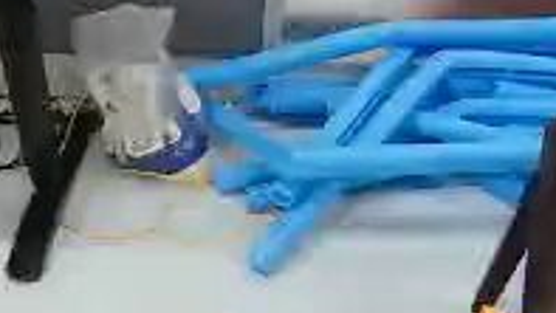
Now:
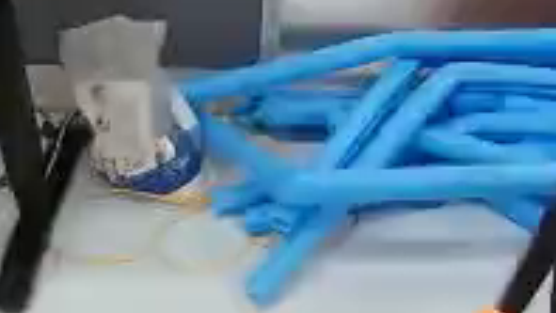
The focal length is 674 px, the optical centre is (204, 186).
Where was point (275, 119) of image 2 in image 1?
[275, 106]
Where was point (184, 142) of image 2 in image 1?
[190, 125]
